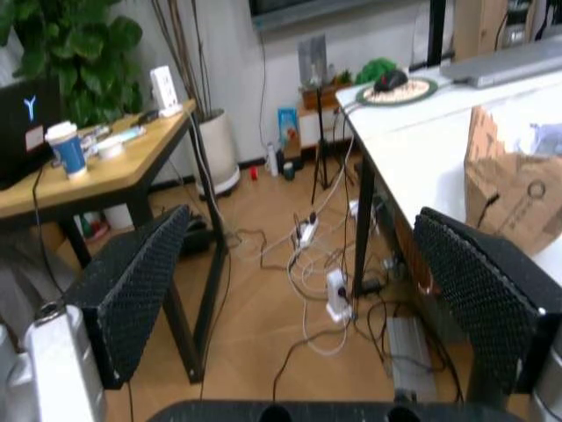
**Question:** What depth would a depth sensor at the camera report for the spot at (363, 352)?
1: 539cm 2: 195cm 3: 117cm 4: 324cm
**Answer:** 3: 117cm

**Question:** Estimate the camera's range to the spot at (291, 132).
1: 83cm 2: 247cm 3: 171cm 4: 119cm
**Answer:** 2: 247cm

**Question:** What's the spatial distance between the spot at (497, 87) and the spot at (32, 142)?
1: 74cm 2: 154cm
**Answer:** 2: 154cm

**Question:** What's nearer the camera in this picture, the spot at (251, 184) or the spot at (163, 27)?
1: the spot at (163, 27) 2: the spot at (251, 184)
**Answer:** 1: the spot at (163, 27)

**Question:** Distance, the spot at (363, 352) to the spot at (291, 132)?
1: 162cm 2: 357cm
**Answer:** 1: 162cm

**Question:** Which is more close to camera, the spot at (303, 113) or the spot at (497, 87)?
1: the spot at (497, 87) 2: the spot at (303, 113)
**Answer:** 1: the spot at (497, 87)

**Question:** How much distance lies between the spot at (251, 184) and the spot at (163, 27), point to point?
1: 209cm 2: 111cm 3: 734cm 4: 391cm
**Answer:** 2: 111cm

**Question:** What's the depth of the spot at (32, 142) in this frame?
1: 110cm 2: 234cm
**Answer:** 1: 110cm

